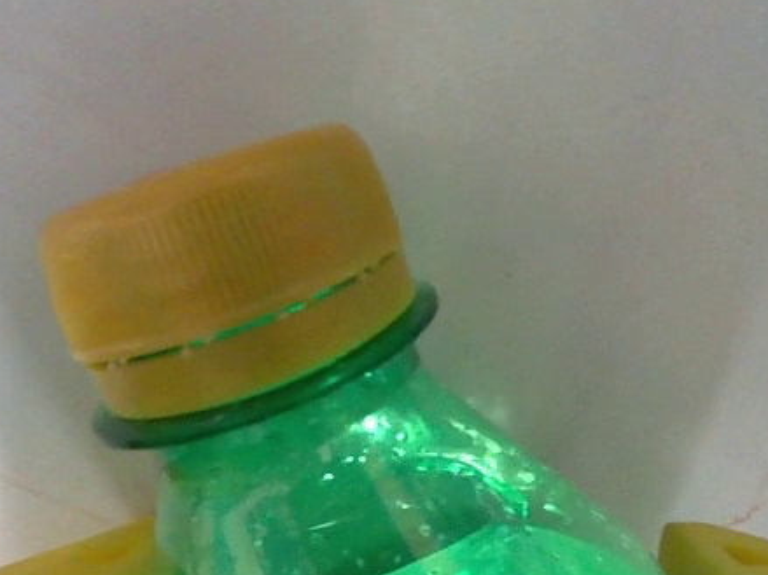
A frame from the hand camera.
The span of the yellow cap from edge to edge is 1.0 inches.
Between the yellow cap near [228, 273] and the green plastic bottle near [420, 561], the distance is 1.4 inches.
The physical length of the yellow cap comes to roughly 1.5 inches.
